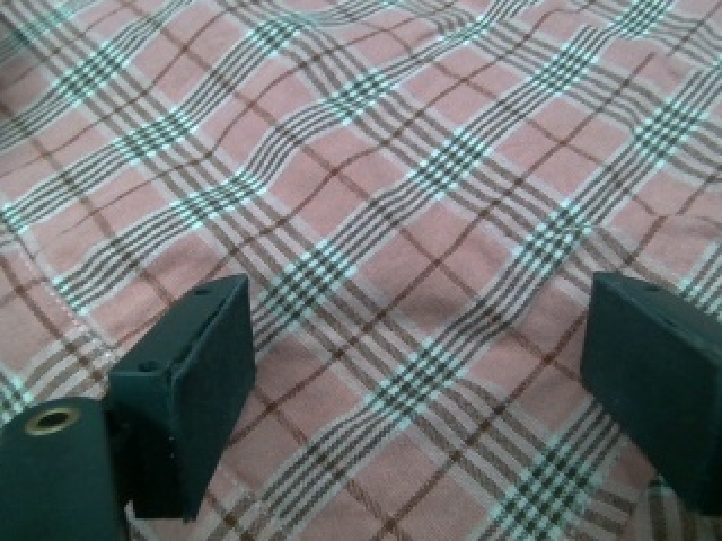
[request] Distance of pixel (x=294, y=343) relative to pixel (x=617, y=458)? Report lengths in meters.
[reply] 0.092
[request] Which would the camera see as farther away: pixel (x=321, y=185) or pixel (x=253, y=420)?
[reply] pixel (x=321, y=185)
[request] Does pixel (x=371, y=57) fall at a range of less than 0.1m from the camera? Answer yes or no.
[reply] no
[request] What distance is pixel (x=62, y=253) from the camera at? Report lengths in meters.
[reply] 0.162
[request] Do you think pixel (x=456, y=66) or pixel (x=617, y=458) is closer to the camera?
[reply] pixel (x=617, y=458)
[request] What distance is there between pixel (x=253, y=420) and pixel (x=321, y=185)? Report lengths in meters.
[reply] 0.075
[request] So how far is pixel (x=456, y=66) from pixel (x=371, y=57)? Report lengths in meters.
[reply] 0.032
